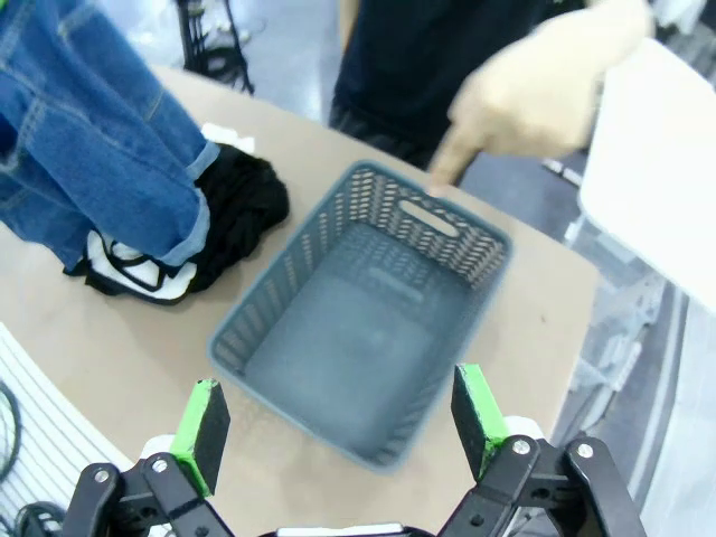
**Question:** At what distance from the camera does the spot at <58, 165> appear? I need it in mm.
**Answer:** 248 mm

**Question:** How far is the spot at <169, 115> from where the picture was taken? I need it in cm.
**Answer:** 36.4 cm

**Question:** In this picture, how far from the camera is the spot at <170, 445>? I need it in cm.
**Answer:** 9.7 cm

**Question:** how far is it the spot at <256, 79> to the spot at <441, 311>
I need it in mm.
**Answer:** 1901 mm

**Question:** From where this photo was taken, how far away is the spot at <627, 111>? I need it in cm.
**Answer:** 82.6 cm

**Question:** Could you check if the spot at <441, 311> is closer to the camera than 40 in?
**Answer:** yes

